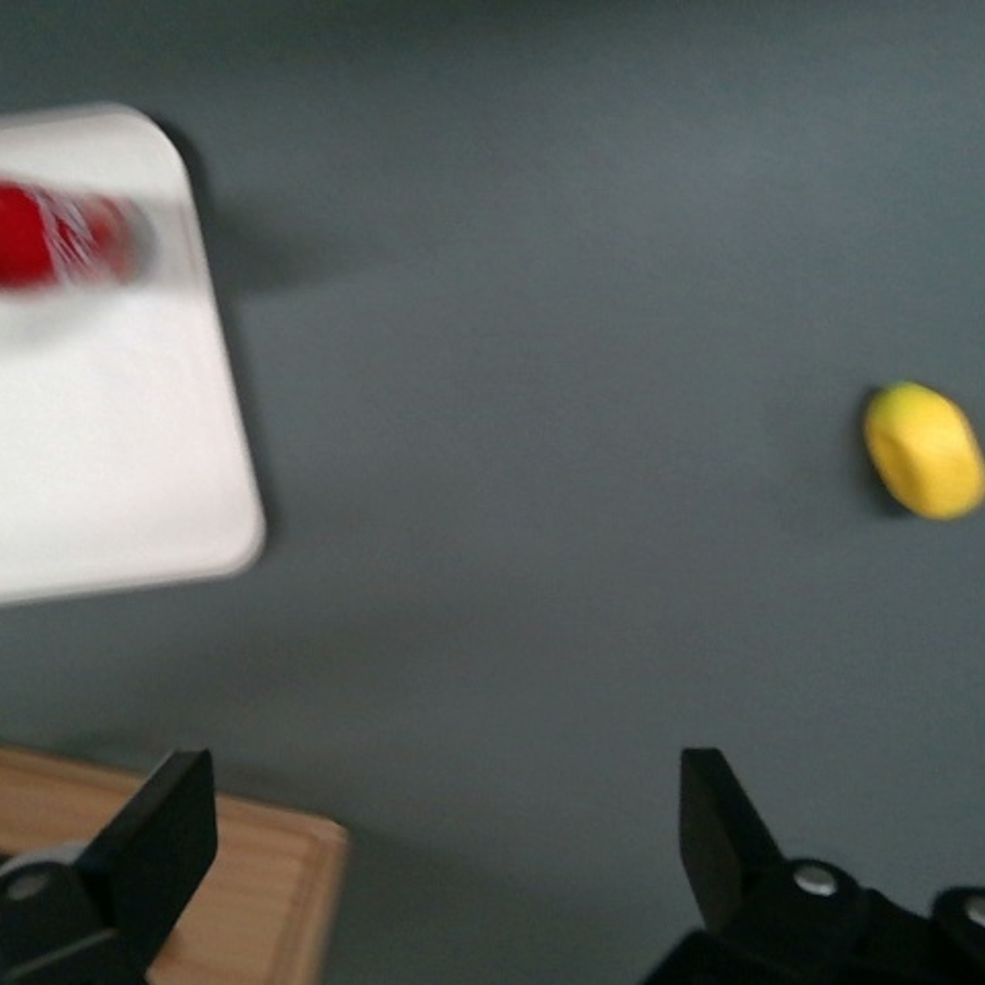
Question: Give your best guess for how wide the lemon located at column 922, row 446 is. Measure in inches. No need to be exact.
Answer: 2 in

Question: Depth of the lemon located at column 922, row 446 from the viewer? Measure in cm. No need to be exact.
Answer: 44 cm

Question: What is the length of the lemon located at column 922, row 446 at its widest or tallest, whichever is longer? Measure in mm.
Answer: 83 mm

